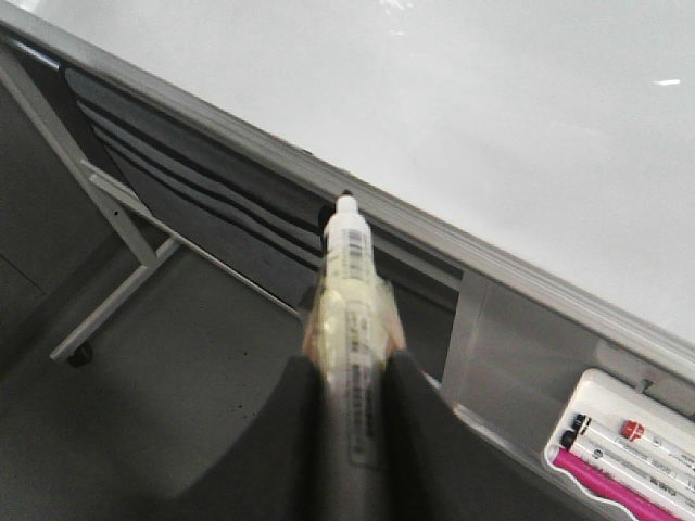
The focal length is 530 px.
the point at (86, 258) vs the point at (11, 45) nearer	The point at (11, 45)
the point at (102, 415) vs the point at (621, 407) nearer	The point at (621, 407)
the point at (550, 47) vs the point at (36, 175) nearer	The point at (550, 47)
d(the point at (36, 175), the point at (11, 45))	40.6 cm
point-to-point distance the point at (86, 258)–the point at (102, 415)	35.1 cm
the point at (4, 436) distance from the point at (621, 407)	124.0 cm
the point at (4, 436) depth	115.1 cm
